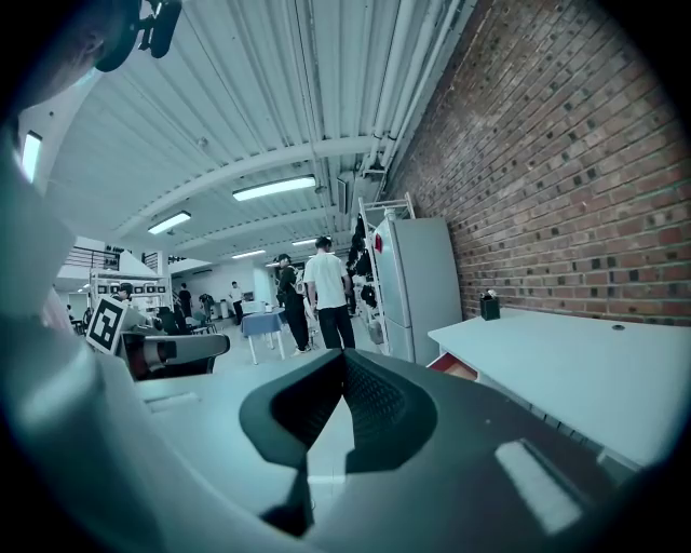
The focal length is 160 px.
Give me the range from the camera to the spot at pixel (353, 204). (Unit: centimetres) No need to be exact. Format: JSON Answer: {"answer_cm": 314}
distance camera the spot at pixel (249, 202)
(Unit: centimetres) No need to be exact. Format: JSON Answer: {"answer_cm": 279}
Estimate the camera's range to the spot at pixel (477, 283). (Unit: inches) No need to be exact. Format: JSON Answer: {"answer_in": 41}
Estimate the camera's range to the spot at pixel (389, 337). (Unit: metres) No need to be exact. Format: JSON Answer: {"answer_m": 1.56}
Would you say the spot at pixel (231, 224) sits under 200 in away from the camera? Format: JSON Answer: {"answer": true}
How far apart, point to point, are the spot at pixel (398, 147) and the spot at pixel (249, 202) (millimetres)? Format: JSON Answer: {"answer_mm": 2780}
